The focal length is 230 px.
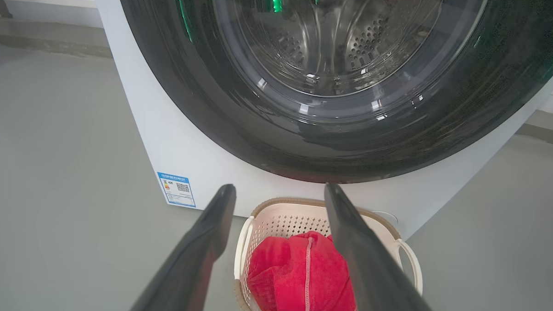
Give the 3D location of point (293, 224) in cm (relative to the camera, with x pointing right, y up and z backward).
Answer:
(3.6, -14.8, -48.5)

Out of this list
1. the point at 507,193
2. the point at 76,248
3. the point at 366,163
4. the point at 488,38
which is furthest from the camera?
the point at 507,193

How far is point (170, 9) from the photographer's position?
0.791ft

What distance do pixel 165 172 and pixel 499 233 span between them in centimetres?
88.2

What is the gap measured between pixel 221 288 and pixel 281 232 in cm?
15.9

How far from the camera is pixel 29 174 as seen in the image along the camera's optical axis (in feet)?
1.910

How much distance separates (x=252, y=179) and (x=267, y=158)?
0.111m

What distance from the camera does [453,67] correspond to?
0.849ft

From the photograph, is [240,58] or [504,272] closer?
[240,58]

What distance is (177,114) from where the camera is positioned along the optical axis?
35.9 centimetres

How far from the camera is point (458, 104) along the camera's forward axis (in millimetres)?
262

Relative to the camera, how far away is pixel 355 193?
1.404ft

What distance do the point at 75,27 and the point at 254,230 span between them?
4.465 feet

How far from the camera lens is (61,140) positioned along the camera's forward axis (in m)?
0.682

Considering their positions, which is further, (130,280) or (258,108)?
(130,280)

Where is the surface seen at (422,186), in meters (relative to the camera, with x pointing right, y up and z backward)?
(0.260, -0.055, -0.394)

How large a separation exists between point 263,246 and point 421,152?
32.3 centimetres

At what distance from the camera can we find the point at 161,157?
43.9 cm

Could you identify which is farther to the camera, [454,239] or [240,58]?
[454,239]

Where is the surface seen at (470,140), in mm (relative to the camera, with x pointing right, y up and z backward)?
(249, 19, -280)

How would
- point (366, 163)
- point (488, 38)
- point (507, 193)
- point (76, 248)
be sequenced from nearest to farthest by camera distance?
point (488, 38) < point (366, 163) < point (76, 248) < point (507, 193)

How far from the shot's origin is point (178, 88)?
0.954 ft

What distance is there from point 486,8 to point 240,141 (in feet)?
1.057
